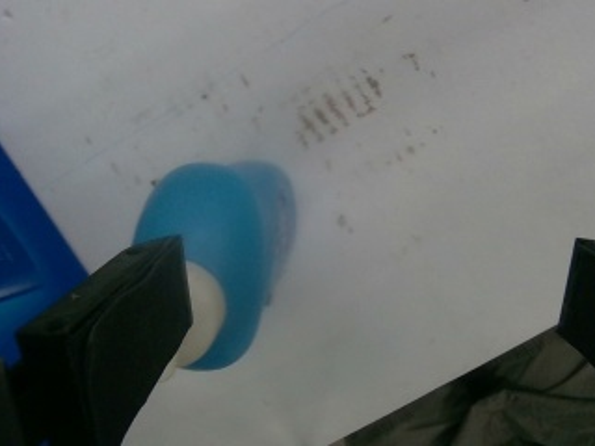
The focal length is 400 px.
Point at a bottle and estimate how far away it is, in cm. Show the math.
Pixel: (216, 205)
Endpoints: (214, 164), (214, 368)
Apparent size = 368 - 164 = 204 px
Physical size ≈ 7.9 cm
Depth = focal length × physical size / apparent size = 400 × 7.9 / 204 = 15.5 cm
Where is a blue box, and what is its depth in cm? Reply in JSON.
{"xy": [12, 268], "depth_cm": 25.1}
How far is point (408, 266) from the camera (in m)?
0.318
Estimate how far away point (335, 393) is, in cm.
33.2
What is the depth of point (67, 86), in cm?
29.4
